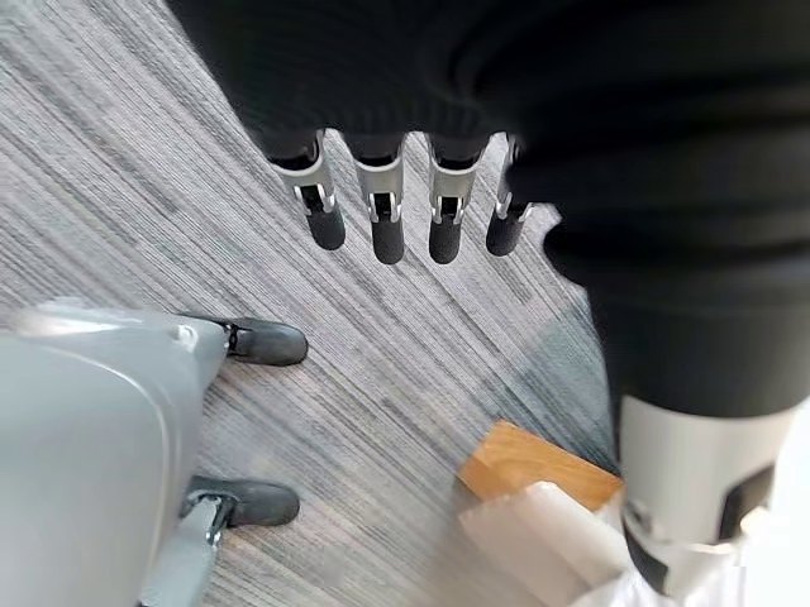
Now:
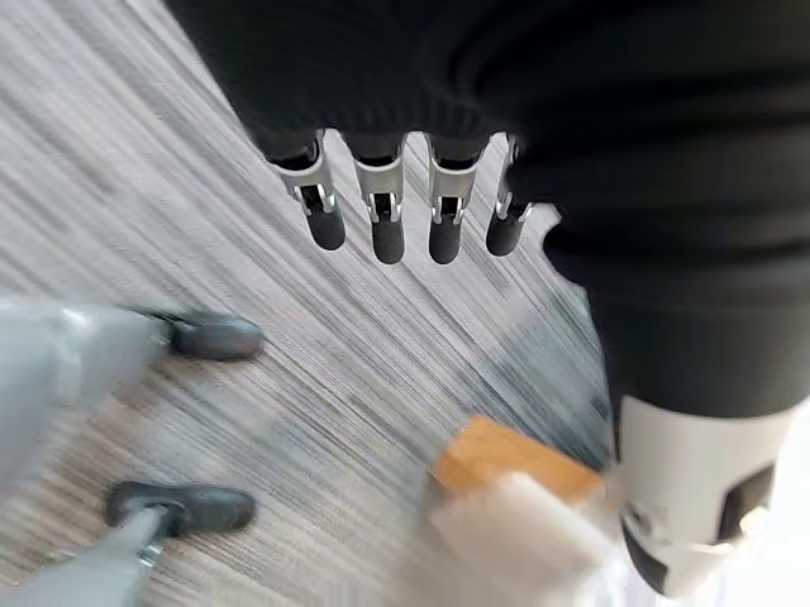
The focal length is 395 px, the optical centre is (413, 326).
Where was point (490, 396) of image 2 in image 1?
[513, 403]
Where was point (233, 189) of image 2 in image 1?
[283, 207]
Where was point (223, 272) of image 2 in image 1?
[272, 283]
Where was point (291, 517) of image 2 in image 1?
[330, 515]
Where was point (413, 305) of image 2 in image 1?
[442, 314]
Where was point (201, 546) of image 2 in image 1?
[250, 539]
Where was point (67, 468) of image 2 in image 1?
hidden
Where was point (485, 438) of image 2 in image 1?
[511, 440]
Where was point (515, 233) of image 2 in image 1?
on the gripper
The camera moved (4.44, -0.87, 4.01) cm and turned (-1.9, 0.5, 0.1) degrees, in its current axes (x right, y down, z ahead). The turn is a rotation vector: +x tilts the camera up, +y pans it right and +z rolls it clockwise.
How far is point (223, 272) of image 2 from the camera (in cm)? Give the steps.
Same point in image 1: (272, 283)
Lens distortion: small
With the camera's turn undone = (272, 283) rotated by (1.9, -0.5, -0.1) degrees = (267, 270)
Shift in x = 267 - 223 = 44 px
Pixels from centre = 267 - 413 = -146 px
Depth = (focal length * move right - pixels from centre * move ahead) / shift = (395 * 4.44 - (-146) * 4.01) / 44 = (1753.8 - (-585.46)) / 44 = 2339.26 / 44 = 53.2 cm
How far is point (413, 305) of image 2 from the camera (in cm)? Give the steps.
Same point in image 1: (442, 314)
Lens distortion: small
With the camera's turn undone = (442, 314) rotated by (1.9, -0.5, -0.1) degrees = (439, 301)
Shift in x = 439 - 413 = 26 px
Pixels from centre = 439 - 413 = 26 px
Depth = (focal length * move right - pixels from centre * move ahead) / shift = (395 * 4.44 - 26 * 4.01) / 26 = (1753.8 - 104.26) / 26 = 1649.54 / 26 = 63.4 cm
